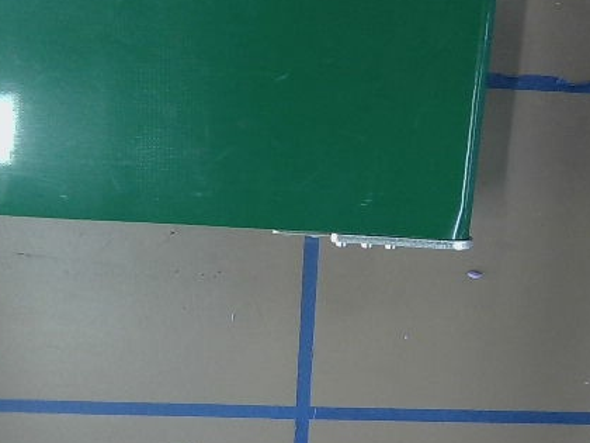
Q1. What's the straight distance from the point at x=582, y=329 over to the point at x=40, y=346? In cm, please. Tell me briefly.
A1. They're about 37.8 centimeters apart.

Q2. Measure the straight-line distance from the point at x=354, y=175 to the point at x=433, y=269. In cm, please. Tell me briefly.
A2. Best guess: 12.2 centimeters.

Q3. In this picture, how far from the camera is the point at x=330, y=213? In cm, please. Tell me briefly.
A3. Estimated at 35.7 centimeters.

Q4. Compute the depth of the point at x=582, y=329 in camera coordinates. In cm, please. Tell me briefly.
A4. Depth: 44.9 centimeters.

